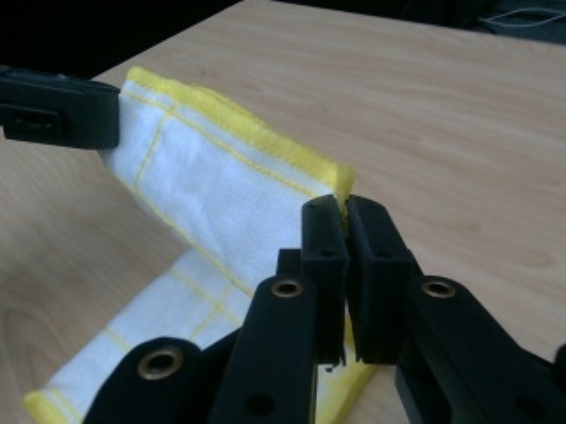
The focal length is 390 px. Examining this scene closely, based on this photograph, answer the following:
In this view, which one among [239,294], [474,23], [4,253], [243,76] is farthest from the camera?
[474,23]

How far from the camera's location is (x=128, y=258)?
0.269 meters

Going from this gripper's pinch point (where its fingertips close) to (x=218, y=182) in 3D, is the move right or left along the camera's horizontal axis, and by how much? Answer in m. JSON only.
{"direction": "left", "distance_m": 0.036}

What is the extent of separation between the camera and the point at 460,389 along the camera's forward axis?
5.0 cm

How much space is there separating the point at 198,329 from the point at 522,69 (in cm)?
34.7

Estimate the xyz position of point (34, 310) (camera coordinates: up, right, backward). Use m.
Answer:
(-0.063, -0.160, -0.254)

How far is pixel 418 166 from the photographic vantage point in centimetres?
27.5

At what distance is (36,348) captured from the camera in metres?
0.232

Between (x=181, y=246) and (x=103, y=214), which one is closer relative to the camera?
(x=181, y=246)

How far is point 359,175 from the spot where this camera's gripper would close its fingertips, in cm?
17.7

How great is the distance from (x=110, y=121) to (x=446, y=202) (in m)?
0.200

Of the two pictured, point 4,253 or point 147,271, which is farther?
point 4,253

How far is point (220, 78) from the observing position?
432 millimetres

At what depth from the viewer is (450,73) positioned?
1.156 feet

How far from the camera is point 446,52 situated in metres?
0.380

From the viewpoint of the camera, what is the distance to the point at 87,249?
0.928ft

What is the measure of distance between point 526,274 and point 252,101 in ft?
0.925

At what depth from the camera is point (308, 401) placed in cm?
4.6

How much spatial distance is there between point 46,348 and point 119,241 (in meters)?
0.081

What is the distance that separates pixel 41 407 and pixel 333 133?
26.5 cm

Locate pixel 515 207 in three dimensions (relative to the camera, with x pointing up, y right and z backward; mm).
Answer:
(3, 146, -233)

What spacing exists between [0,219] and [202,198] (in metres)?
0.284

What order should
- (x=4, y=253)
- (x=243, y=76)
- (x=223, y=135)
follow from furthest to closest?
(x=243, y=76) → (x=4, y=253) → (x=223, y=135)

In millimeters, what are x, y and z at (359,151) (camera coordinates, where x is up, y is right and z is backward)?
(48, 60, -299)

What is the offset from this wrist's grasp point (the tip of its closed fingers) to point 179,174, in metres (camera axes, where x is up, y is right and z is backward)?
(0.021, -0.053, -0.034)

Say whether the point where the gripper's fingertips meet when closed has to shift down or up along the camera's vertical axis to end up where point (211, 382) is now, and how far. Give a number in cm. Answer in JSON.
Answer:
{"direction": "down", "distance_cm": 1.9}

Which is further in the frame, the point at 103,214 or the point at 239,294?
the point at 103,214
